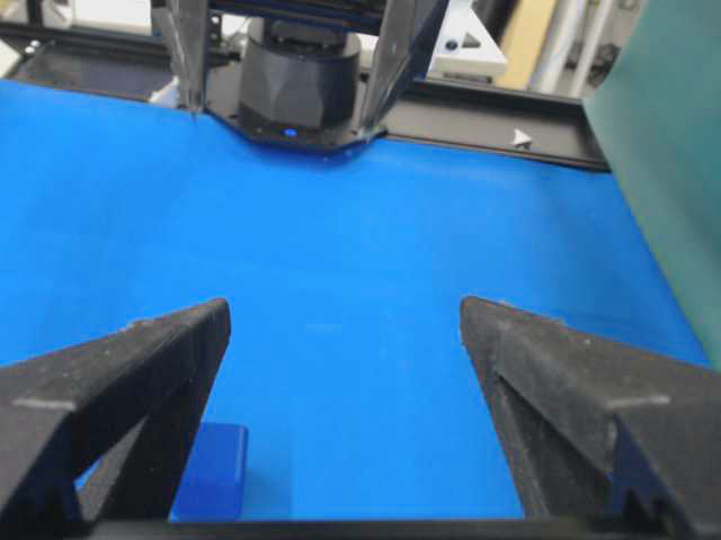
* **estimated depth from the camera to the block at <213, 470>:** 0.391m
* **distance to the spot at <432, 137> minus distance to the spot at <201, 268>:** 0.228m
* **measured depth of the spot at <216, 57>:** 0.857m
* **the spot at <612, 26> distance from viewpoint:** 2.848m
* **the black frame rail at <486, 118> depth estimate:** 0.887m
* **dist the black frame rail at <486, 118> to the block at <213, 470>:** 0.624m
